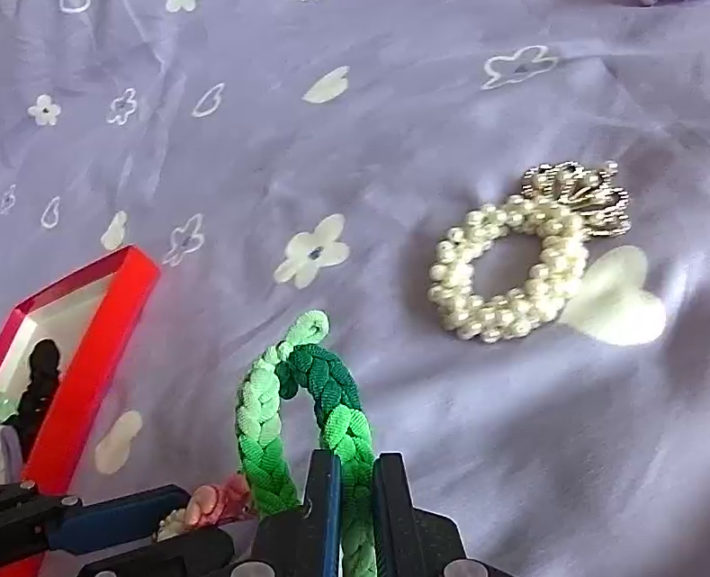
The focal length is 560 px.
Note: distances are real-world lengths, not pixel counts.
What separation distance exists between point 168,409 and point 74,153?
1.433 feet

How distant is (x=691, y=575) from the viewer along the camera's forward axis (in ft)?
0.326

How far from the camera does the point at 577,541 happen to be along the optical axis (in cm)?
12.4

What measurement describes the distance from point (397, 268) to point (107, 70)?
0.484 m

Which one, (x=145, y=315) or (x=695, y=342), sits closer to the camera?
(x=695, y=342)

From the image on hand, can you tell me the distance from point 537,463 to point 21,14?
0.669 meters

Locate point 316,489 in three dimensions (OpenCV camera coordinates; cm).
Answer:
(-0.7, 3.8, 10.1)

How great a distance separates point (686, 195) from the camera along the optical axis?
17.2 cm

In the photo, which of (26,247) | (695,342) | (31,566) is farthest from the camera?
(26,247)

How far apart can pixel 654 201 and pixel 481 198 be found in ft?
0.245

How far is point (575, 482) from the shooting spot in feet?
0.448

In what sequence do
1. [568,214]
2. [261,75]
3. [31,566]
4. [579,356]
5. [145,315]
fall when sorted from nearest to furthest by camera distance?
[579,356], [568,214], [31,566], [145,315], [261,75]

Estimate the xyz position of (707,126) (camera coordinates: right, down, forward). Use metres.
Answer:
(0.138, -0.066, 0.180)

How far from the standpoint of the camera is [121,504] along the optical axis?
0.189 meters

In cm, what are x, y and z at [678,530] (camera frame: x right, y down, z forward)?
(8.0, 5.8, 11.0)

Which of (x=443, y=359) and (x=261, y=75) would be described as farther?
(x=261, y=75)

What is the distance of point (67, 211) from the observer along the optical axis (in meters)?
0.541

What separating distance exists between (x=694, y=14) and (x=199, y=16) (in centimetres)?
43.8

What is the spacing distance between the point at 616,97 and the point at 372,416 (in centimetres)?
17.3

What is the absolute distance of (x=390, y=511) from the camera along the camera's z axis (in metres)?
0.092

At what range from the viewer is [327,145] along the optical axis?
1.063 ft

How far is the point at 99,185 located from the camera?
522 mm

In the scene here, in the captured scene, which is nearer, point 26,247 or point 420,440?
point 420,440
